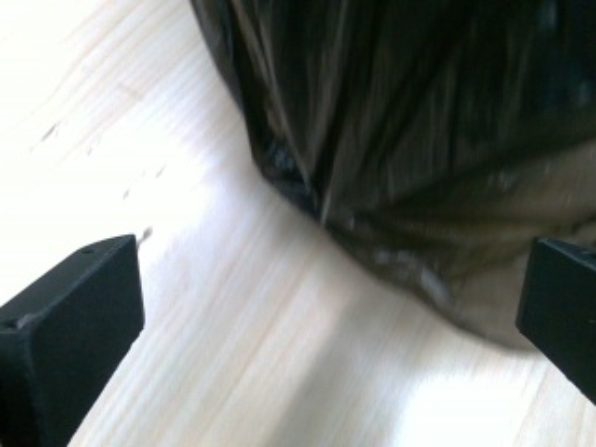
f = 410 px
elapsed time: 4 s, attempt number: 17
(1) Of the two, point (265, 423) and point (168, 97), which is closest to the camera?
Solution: Point (265, 423).
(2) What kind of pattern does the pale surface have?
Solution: It has a streaky pattern like wood grain.
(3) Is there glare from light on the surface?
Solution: Yes, bright patches of glare are visible on it.
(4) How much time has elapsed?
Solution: 4 seconds
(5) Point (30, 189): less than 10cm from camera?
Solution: No.
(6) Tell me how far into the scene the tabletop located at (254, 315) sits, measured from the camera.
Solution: 17.9cm.
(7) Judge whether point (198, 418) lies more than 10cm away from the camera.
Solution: Yes.
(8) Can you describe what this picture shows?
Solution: A dark, wrinkled, plastic-like bag or sheet lies on a light wooden surface, with black gripper fingers at the left and right edges.
